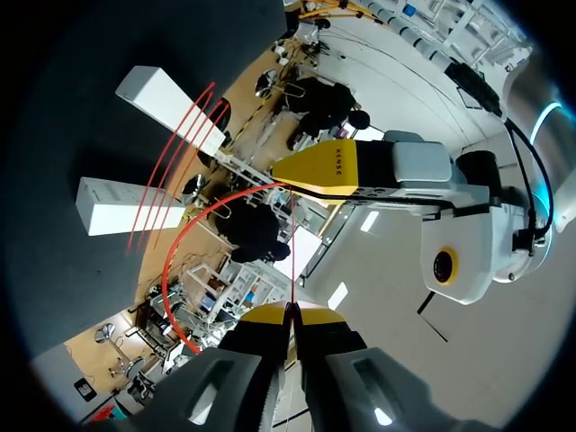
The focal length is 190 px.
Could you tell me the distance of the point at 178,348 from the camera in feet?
5.129

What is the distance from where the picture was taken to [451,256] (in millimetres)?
94

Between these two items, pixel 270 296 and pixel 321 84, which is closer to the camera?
pixel 321 84

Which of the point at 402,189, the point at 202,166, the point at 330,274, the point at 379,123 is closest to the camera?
the point at 402,189

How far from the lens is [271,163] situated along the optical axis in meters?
3.672

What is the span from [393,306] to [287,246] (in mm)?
1496

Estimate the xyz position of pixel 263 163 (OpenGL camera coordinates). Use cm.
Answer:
(-52.7, 101.3, -325.0)

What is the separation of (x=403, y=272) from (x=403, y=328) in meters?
0.843

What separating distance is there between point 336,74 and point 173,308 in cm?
427.2

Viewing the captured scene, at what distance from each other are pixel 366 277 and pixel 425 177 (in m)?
3.393

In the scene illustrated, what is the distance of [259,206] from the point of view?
177.4 cm

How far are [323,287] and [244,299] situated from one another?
2.092 m

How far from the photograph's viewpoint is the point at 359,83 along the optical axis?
2.243 m

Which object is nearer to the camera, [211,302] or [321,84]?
[321,84]

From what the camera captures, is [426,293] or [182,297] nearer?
[426,293]

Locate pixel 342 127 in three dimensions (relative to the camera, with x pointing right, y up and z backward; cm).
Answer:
(64.8, 121.3, -220.9)

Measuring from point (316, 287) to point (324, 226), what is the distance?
186.3 cm

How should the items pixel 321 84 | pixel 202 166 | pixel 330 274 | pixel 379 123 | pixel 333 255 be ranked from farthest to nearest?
pixel 333 255 > pixel 330 274 > pixel 379 123 > pixel 202 166 > pixel 321 84

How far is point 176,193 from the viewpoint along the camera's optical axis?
1.600 m

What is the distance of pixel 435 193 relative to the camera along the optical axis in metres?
0.079

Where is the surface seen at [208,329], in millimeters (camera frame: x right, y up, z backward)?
(-1238, -1606, -2244)

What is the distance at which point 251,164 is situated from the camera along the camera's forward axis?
281.4 cm

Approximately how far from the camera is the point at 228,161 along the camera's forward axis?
1598 mm
